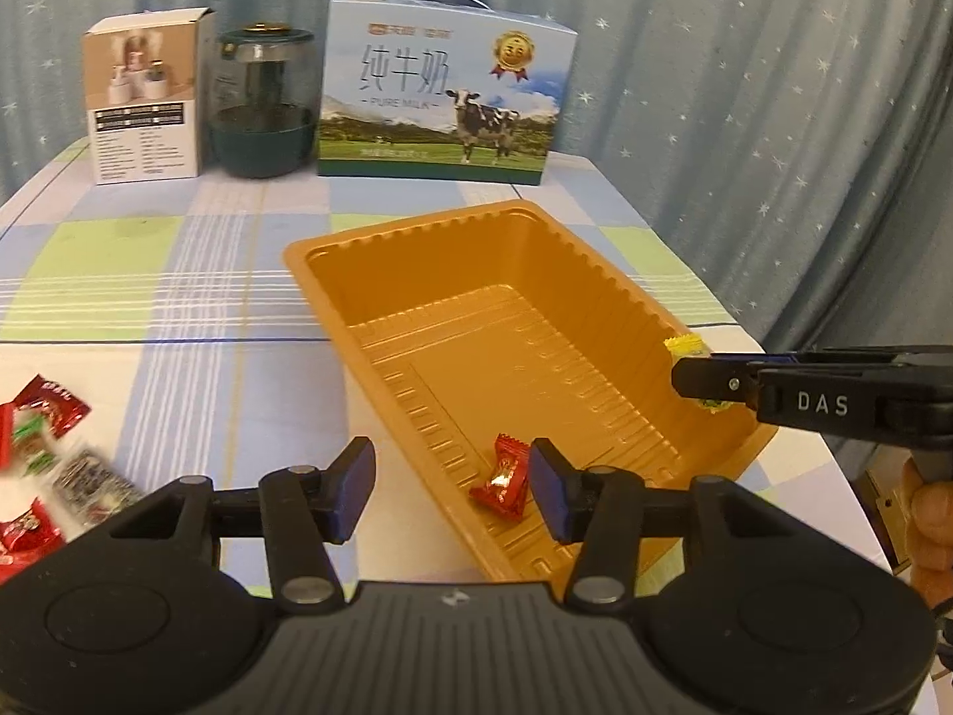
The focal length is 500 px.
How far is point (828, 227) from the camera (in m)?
0.891
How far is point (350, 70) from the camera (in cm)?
45.9
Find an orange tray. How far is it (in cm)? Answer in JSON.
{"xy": [475, 324], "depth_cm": 37.8}
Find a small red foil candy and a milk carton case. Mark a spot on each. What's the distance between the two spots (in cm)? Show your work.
Small red foil candy: pixel (505, 489), depth ≈ 25.7 cm
Milk carton case: pixel (431, 90), depth ≈ 49.4 cm
Offset in the image plane ≈ 34.7 cm
Depth offset = 49.4 − 25.7 = 23.7 cm
Straight-line distance = √(offset in the image plane² + depth offset²) = √(34.7² + 23.7²) = 42.0 cm
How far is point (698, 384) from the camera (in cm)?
20.8
